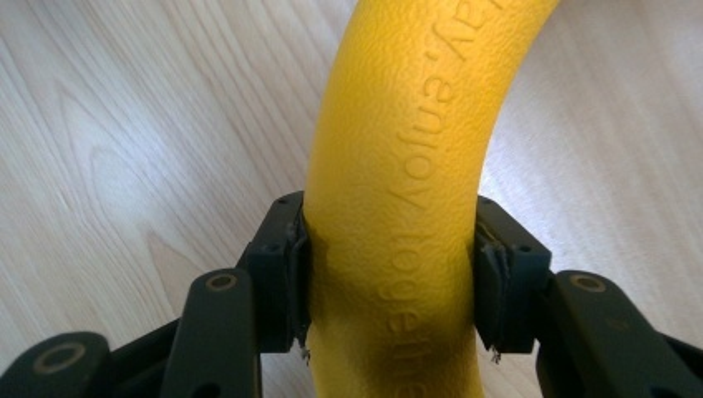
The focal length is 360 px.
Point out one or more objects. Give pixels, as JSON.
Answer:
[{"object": "ring", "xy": [415, 216]}]

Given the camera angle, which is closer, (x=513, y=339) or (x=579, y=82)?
(x=513, y=339)

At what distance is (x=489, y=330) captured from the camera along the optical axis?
76 mm

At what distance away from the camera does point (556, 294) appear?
0.067 m

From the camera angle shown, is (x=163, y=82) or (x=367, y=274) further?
(x=163, y=82)

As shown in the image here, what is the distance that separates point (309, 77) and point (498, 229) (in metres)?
0.098

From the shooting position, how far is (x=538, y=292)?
7.1 centimetres

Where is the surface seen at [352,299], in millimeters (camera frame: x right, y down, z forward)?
(0, 20, 73)

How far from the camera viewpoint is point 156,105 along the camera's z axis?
0.491ft

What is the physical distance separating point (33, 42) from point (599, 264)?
0.250m

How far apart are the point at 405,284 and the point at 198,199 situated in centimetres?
11.1

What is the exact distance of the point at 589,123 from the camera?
0.453 ft

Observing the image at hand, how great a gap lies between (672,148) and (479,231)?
0.111m

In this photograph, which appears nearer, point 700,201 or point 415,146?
point 415,146

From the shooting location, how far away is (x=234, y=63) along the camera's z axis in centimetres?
14.6

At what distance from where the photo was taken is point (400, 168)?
2.58 inches

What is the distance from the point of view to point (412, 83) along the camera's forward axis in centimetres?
6.2

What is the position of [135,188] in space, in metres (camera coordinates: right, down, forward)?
(-0.092, -0.004, 0.153)
